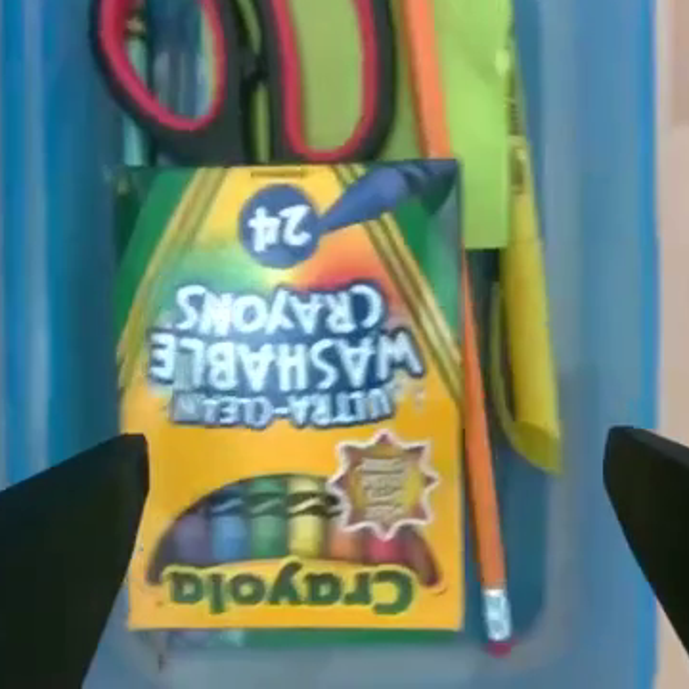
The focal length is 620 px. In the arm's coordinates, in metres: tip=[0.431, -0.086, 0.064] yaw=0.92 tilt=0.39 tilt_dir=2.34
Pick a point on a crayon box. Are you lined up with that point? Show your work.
Crayon box: pixel (288, 274)
Where the gripper would land: (365, 450)
Gap right in the image ≈ -0.016 m
Gap up in the image ≈ 0.034 m
Image right, in the arm's axes = (cos(yaw), sin(yaw)) = (cos(0.92), sin(0.92)) = (0.606, 0.796)
Image up, in the arm's axes = (-sin(yaw), cos(yaw)) = (-0.796, 0.606)
Move = gap right * image right + gap up * image up = -0.016 * (0.606, 0.796) + 0.034 * (-0.796, 0.606) = (-0.037, 0.008) m
Goal = tip + move = (0.431, -0.086) + (-0.037, 0.008) = (0.394, -0.078) m
Length of the move = sqrt((-0.037)^2 + 0.008^2) = 0.038 m
Lined up (within 0.02 m)? 0.038 >= 0.02, so no
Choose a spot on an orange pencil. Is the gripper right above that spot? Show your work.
Orange pencil: pixel (433, 131)
Where the gripper would land: (365, 450)
Gap right in the image ≈ 0.019 m
Gap up in the image ≈ 0.072 m
Image right, in the arm's axes = (cos(yaw), sin(yaw)) = (cos(0.92), sin(0.92)) = (0.606, 0.796)
Image up, in the arm's axes = (-sin(yaw), cos(yaw)) = (-0.796, 0.606)
Move = gap right * image right + gap up * image up = 0.019 * (0.606, 0.796) + 0.072 * (-0.796, 0.606) = (-0.046, 0.059) m
Goal = tip + move = (0.431, -0.086) + (-0.046, 0.059) = (0.385, -0.027) m
Length of the move = sqrt((-0.046)^2 + 0.059^2) = 0.075 m
Lined up (within 0.02 m)? 0.075 >= 0.02, so no
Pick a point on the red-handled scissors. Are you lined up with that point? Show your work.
Red-handled scissors: pixel (207, 140)
Where the gripper would land: (365, 450)
Gap right in the image ≈ -0.035 m
Gap up in the image ≈ 0.073 m
Image right, in the arm's axes = (cos(yaw), sin(yaw)) = (cos(0.92), sin(0.92)) = (0.606, 0.796)
Image up, in the arm's axes = (-sin(yaw), cos(yaw)) = (-0.796, 0.606)
Move = gap right * image right + gap up * image up = -0.035 * (0.606, 0.796) + 0.073 * (-0.796, 0.606) = (-0.079, 0.016) m
Goal = tip + move = (0.431, -0.086) + (-0.079, 0.016) = (0.352, -0.070) m
Length of the move = sqrt((-0.079)^2 + 0.016^2) = 0.081 m
Lined up (within 0.02 m)? 0.081 >= 0.02, so no
